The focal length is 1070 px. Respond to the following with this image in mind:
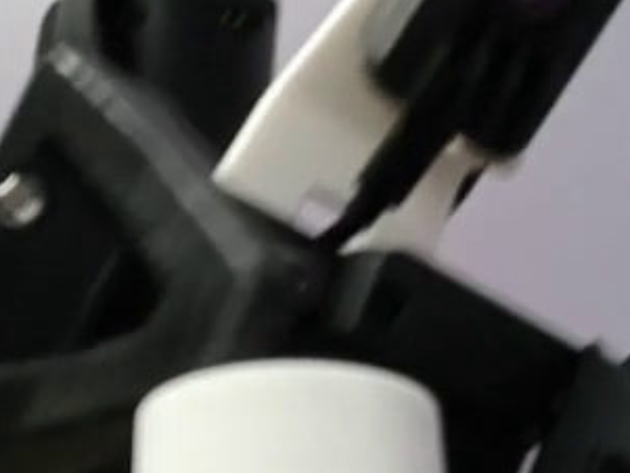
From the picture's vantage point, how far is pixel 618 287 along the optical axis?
2.921ft

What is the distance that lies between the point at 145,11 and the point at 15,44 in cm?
53.5

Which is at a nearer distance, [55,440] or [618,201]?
[55,440]

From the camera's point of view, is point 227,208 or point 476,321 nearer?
point 227,208

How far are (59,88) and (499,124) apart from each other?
0.09m

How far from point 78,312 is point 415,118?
0.08 metres

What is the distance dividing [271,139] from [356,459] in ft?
0.43

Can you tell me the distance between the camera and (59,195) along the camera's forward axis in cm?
14.8

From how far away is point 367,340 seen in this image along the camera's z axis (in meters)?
0.19

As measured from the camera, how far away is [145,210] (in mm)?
124

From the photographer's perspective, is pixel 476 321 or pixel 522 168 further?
pixel 522 168

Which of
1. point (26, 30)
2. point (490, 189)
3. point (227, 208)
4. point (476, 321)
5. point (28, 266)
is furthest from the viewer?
point (490, 189)

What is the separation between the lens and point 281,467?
0.08 metres

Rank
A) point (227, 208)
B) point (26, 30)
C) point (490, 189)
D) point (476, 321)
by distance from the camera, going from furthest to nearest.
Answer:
point (490, 189) > point (26, 30) > point (476, 321) > point (227, 208)

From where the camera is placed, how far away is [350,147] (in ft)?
0.69

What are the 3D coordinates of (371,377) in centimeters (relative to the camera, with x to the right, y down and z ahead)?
(0.5, 1.2, 8.9)

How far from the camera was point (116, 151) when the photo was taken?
0.439ft

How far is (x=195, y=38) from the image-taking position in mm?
258

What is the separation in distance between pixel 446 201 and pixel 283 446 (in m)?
0.15

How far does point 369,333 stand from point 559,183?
711 mm

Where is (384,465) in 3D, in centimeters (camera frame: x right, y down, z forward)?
(0.6, 1.8, 8.5)

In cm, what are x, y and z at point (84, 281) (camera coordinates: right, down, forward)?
(-3.3, 0.6, 15.0)

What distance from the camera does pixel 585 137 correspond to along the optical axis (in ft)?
2.88
